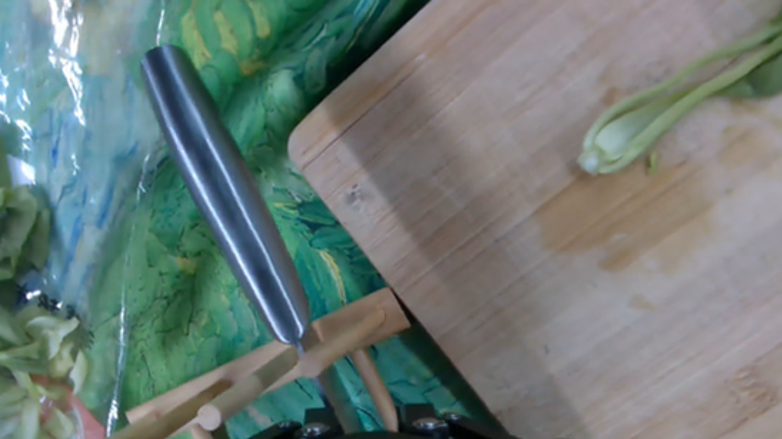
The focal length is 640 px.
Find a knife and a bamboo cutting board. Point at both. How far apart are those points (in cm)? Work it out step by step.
Knife: at (220, 183), depth ~ 21.6 cm
Bamboo cutting board: at (618, 295), depth ~ 26.7 cm
Offset across the image ~ 15.7 cm
Depth offset = 26.7 - 21.6 = 5.1 cm
Total distance = sqrt(offset across the image**2 + depth offset**2) = sqrt(15.7**2 + 5.1**2) = 16.5 cm
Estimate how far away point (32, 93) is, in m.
0.337
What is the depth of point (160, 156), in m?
0.321
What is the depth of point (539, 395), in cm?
28.0
